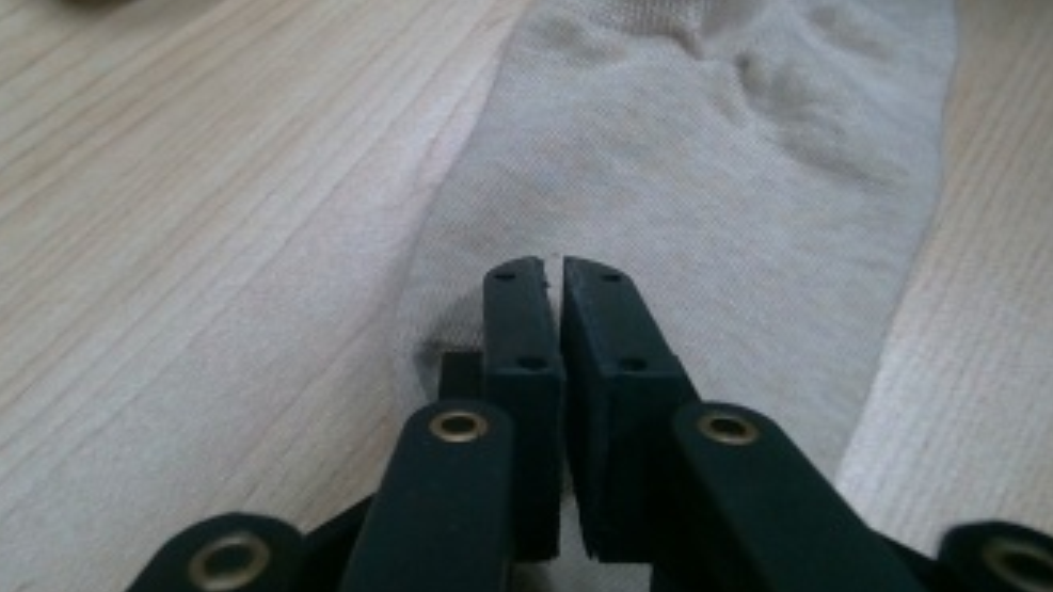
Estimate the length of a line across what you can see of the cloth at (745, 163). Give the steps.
Real span ~ 9.3 cm
Edge pixels: (482, 119), (936, 196)
Apparent span = sqrt((936 - 482)**2 + (196 - 119)**2) = 460 px
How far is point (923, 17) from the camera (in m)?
0.159
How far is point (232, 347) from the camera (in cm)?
11.5
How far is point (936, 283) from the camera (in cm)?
13.4
